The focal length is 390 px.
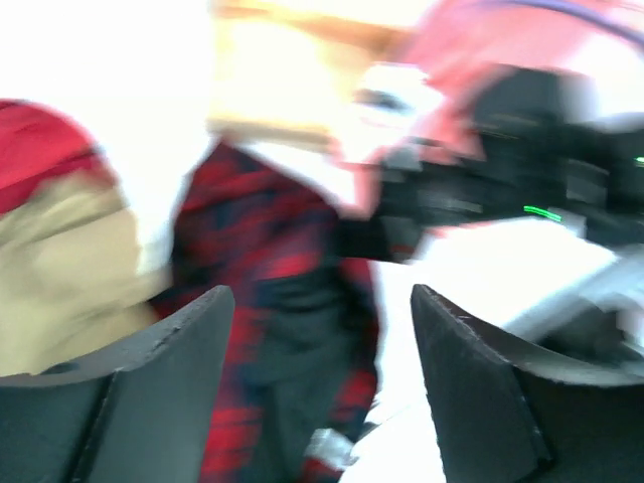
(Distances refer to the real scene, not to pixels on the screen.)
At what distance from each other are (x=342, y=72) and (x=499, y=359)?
24.81 inches

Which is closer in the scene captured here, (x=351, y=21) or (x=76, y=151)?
(x=76, y=151)

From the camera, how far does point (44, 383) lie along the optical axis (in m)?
0.05

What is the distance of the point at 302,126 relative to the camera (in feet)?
1.74

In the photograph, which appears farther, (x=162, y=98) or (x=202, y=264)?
(x=162, y=98)

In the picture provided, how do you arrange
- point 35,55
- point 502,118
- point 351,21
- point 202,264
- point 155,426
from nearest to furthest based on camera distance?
point 155,426 → point 502,118 → point 202,264 → point 35,55 → point 351,21

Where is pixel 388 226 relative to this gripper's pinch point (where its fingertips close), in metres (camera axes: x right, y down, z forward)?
(0.058, -0.031, 0.199)

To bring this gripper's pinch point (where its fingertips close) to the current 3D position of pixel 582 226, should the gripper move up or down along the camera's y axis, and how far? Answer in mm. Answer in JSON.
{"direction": "up", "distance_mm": 28}

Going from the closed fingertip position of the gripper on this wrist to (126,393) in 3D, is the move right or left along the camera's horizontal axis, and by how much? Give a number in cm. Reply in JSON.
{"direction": "left", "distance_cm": 3.3}

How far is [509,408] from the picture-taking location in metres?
0.07

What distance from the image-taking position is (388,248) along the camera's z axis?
1.187 feet

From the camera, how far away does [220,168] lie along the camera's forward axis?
48.7 cm

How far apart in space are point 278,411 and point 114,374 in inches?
14.00

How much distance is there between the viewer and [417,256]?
350 millimetres

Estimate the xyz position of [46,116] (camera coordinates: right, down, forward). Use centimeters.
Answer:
(-26.9, -12.1, 37.9)

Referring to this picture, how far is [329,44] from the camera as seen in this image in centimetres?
64.5

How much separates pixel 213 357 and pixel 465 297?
1.712ft

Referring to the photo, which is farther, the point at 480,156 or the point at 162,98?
the point at 162,98

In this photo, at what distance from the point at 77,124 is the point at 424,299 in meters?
0.41

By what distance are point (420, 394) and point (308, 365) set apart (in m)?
0.19

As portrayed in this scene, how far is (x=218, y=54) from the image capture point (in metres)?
0.56

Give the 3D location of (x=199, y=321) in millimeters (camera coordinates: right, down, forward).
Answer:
(-34, 22, 108)

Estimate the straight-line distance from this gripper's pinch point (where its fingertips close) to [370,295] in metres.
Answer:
0.29

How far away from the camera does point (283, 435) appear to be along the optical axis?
15.44 inches

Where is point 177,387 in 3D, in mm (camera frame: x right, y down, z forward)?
(-35, 35, 93)

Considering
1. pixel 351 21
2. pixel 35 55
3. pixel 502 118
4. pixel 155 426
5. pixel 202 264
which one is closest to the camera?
pixel 155 426

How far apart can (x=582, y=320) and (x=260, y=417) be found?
44.6 centimetres
